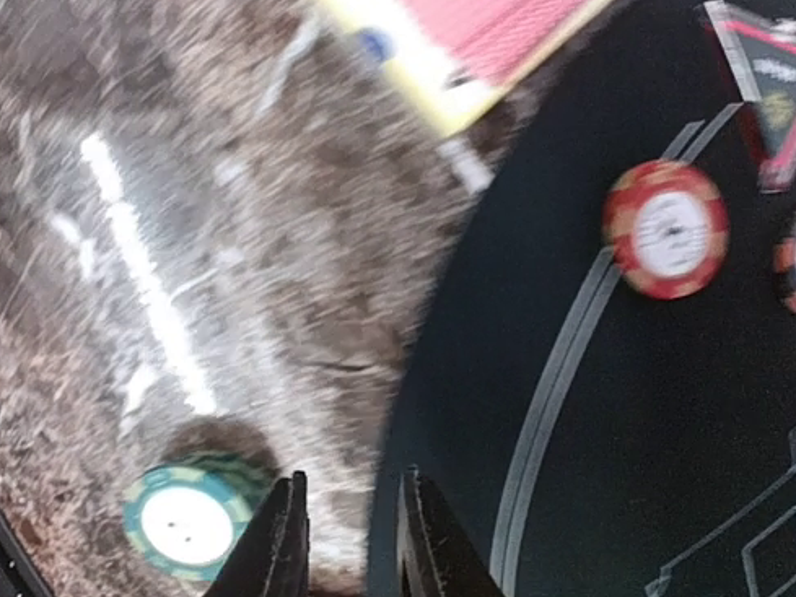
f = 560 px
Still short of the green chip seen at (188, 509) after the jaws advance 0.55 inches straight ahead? Yes
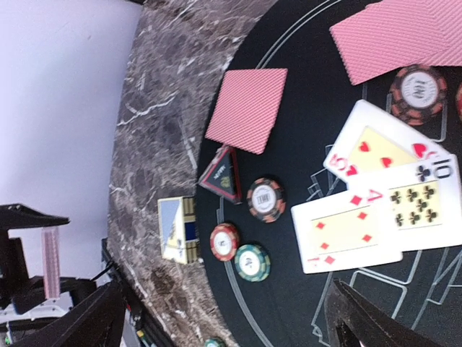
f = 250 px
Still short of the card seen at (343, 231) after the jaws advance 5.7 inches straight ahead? No
